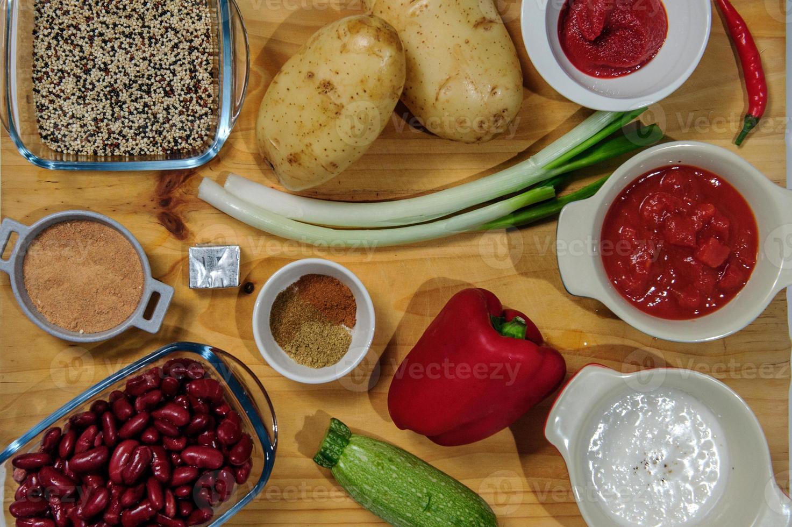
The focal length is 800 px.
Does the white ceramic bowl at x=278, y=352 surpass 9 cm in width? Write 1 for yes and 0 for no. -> 0
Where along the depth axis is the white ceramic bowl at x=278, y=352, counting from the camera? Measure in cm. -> Around 47.4 cm.
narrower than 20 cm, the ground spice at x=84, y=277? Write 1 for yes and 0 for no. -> 1
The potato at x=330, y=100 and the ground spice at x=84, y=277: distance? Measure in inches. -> Around 6.9 in.
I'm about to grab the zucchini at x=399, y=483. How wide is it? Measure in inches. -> Around 1.6 in.
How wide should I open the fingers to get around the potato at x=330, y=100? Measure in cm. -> Around 6.4 cm.
